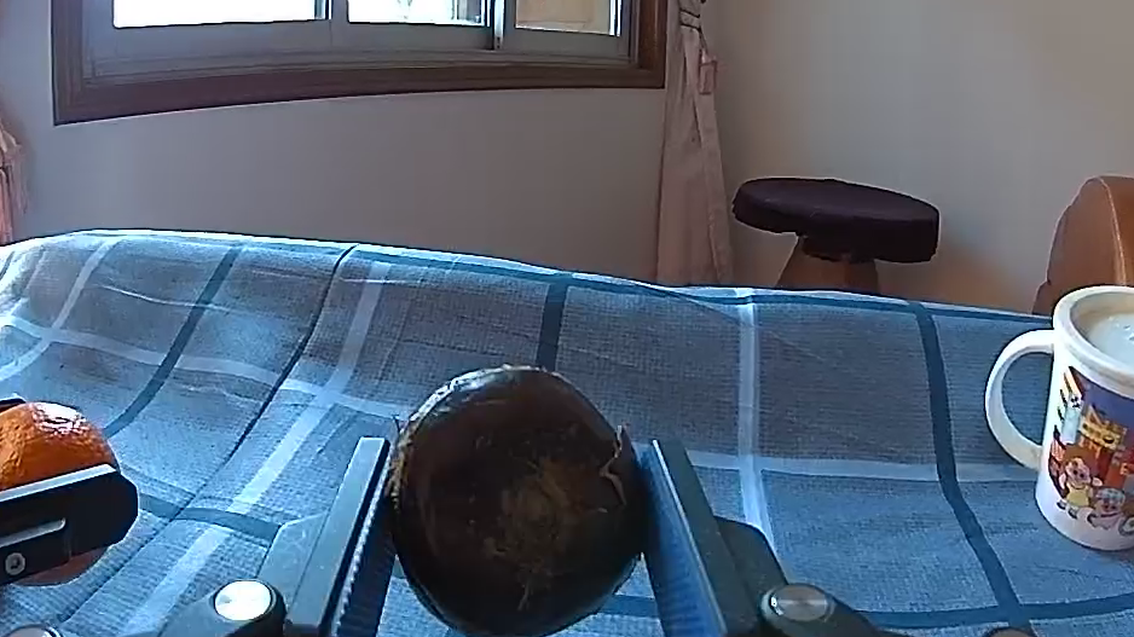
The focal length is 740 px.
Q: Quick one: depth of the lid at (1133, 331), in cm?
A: 25 cm.
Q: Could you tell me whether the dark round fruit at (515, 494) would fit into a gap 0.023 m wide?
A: No
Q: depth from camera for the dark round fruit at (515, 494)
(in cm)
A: Depth: 10 cm.
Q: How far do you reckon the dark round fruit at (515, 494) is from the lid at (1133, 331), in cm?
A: That's roughly 32 cm.
